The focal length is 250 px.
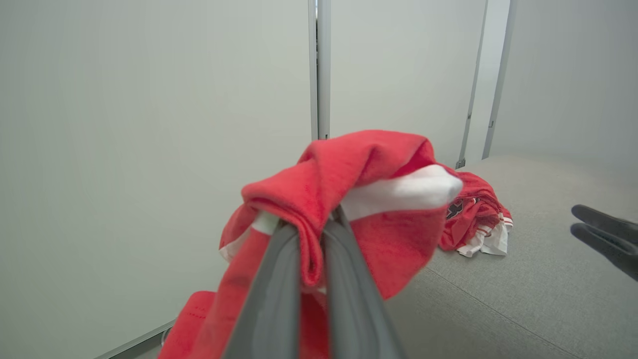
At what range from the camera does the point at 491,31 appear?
1.163m

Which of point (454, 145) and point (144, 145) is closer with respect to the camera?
point (144, 145)

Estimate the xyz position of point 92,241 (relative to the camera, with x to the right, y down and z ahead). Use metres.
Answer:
(-0.486, 0.149, 0.503)

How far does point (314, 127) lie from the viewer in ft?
2.596

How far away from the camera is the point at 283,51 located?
65.7cm

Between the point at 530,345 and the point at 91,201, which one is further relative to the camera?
the point at 91,201

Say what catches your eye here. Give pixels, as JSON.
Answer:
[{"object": "cloth", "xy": [364, 164]}]

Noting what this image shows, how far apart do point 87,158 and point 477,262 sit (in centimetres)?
76.7

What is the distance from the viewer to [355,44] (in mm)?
795

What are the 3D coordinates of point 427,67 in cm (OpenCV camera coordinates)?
(47.6, -45.8, 106.2)

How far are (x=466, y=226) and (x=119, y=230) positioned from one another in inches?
28.17

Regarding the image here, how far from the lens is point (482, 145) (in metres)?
1.324

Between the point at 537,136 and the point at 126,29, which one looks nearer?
the point at 126,29

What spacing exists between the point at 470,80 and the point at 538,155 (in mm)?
550

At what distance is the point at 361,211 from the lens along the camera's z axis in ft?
0.317

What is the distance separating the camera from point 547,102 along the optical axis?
104.0 cm

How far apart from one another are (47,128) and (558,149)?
167.1 cm

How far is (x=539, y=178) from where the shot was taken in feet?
2.517
